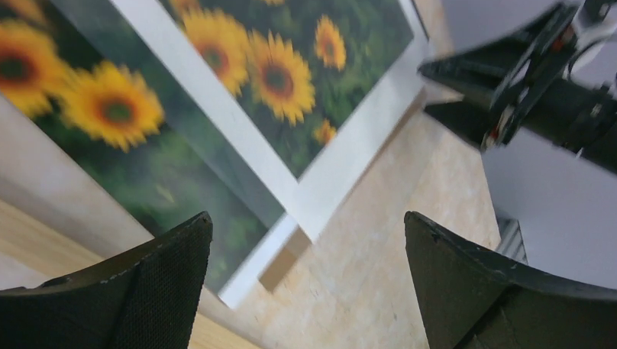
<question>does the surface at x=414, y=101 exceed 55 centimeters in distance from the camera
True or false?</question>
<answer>false</answer>
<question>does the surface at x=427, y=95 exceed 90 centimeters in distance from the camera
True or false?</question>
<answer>false</answer>
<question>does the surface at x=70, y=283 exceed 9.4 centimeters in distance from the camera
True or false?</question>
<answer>false</answer>
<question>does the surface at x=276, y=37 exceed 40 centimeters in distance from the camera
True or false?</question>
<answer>false</answer>
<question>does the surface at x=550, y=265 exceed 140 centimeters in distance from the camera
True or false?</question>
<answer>false</answer>
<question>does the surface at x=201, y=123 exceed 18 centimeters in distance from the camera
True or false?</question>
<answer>true</answer>
